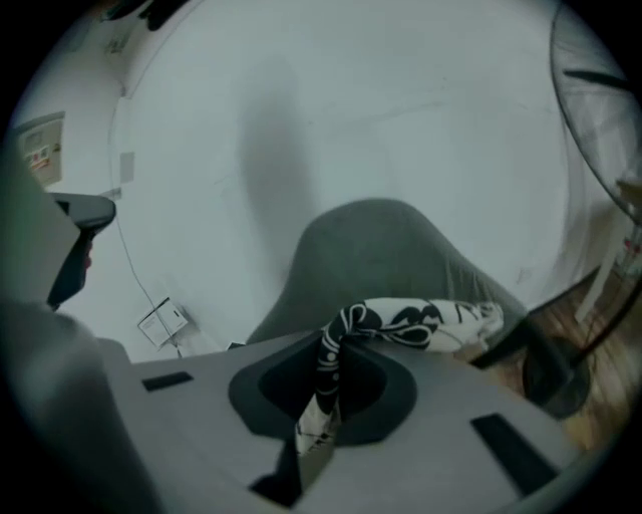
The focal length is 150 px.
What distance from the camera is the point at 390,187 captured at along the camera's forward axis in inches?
13.20

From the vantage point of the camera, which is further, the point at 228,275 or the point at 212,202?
the point at 228,275

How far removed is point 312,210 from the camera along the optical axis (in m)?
0.406

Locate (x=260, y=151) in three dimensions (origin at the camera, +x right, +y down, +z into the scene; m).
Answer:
(-0.179, -0.293, 0.358)

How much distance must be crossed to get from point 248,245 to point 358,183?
41.2 cm

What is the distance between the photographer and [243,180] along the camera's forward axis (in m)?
0.407

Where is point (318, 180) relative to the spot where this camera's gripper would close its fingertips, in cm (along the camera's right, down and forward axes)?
(-0.8, -24.7, 26.0)

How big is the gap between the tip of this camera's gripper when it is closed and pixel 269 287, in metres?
0.497

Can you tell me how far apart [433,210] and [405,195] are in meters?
0.084

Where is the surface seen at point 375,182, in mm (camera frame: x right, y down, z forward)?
(125, -179, 339)

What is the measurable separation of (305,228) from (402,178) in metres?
0.283

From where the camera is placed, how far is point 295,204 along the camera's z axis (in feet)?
1.341

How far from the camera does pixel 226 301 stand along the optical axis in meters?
0.669

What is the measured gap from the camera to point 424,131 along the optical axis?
10.00 inches

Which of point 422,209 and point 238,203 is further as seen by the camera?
point 238,203

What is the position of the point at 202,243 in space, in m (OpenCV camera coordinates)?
(-0.536, -0.053, 0.560)

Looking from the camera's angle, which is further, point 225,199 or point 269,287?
point 269,287

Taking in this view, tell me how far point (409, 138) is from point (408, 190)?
4.96 inches

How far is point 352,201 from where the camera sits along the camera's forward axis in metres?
0.371

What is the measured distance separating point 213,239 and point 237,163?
0.323m

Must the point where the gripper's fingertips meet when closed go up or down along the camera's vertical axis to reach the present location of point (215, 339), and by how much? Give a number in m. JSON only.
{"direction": "down", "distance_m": 0.576}

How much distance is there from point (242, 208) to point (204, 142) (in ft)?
0.951

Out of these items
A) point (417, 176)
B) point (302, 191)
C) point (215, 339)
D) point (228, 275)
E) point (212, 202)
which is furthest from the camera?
point (215, 339)

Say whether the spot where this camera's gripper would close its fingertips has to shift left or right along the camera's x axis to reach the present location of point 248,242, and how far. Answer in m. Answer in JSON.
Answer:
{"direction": "left", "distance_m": 0.260}

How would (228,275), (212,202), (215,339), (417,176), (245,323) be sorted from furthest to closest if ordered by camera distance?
(215,339)
(245,323)
(228,275)
(212,202)
(417,176)

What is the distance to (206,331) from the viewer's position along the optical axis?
896mm

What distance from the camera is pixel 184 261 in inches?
25.33
